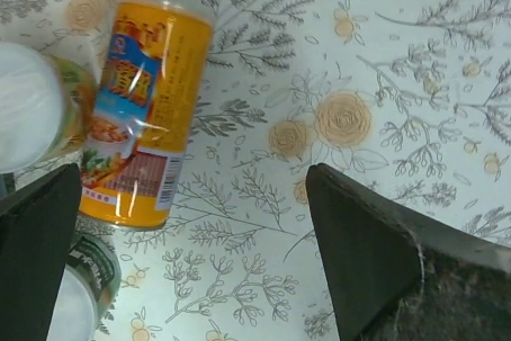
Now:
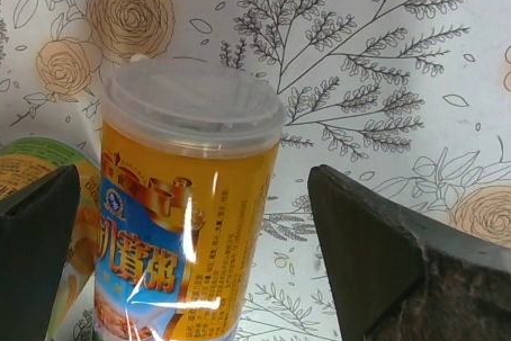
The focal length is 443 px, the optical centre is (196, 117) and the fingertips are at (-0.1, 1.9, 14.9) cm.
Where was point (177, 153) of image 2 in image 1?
[160, 8]
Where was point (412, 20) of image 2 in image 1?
out of view
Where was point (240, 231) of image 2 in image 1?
[187, 68]
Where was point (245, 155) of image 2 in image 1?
[195, 19]
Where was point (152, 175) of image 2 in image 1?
[144, 21]
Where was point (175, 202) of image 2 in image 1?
[154, 38]
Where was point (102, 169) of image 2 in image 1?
[112, 33]
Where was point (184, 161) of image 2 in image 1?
[163, 12]
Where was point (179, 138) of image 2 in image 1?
[161, 1]
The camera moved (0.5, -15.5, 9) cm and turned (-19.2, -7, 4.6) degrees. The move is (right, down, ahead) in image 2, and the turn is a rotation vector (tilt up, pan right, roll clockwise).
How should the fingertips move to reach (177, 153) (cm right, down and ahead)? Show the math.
Same point in image 1: (160, 8)
Lens distortion: small
Corrected for the turn = (160, 8) rotated by (19.2, 7, -4.6) degrees = (197, -168)
Shift in y = -168 - 153 = -321 px
Pixels from centre = -168 - 117 = -285 px
Depth = (focal length * move down - pixels from centre * move ahead) / shift = (443 * (-15.5) - (-285) * 9) / (-321) = (-6866.5 - (-2565)) / (-321) = -4301.5 / (-321) = 13.4 cm
Right of the camera = (x - centre x) * depth / focal length = (177 - 196) * 13.4 / 443 = -0.6 cm
Down from the camera = (y - centre y) * depth / focal length = (153 - 117) * 13.4 / 443 = 1.1 cm
Offset = (right, down, depth) - fingertips = (-0.6, 1.1, 13.4) - (-0.1, 1.9, 14.9) = (-0.5, -0.8, -1.5) cm
Between the fingers? maybe
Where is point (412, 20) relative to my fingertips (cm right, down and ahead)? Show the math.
Same point in image 1: out of view, so can't triangulate
Depth ~ 16.7 cm
Right of the camera = (x - centre x) * depth / focal length = (412 - 196) * 16.7 / 443 = 8.1 cm
Down from the camera = (y - centre y) * depth / focal length = (20 - 117) * 16.7 / 443 = -3.7 cm
Offset = (right, down, depth) - fingertips = (8.1, -3.7, 16.7) - (-0.1, 1.9, 14.9) = (8.2, -5.6, 1.8) cm
Between the fingers? no
